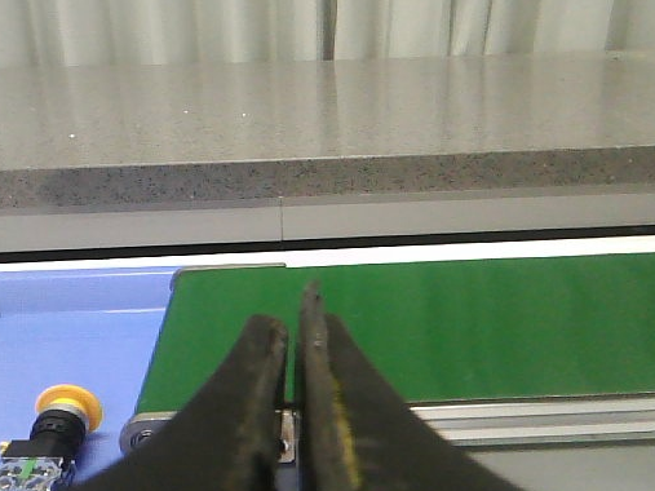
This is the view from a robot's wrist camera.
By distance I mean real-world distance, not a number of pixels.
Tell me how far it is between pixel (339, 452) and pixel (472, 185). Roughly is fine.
558 mm.

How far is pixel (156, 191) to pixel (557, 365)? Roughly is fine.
398 mm.

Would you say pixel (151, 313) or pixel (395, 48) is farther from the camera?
Pixel (395, 48).

